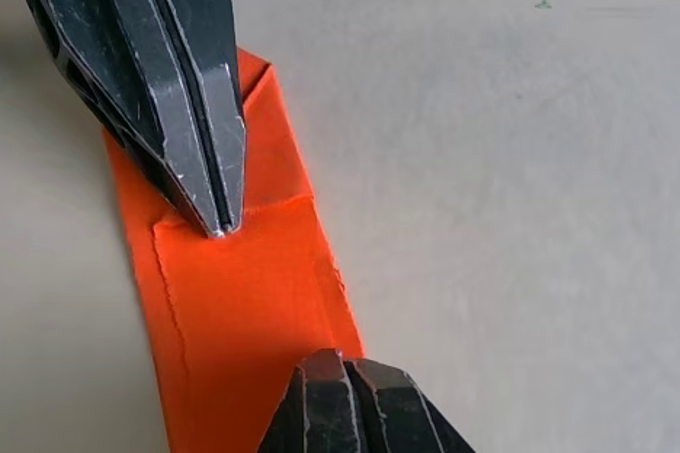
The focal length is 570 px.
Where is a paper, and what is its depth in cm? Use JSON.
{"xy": [233, 317], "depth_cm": 10.8}
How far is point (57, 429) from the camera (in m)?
0.097
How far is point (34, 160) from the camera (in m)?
0.115
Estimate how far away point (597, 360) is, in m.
0.109
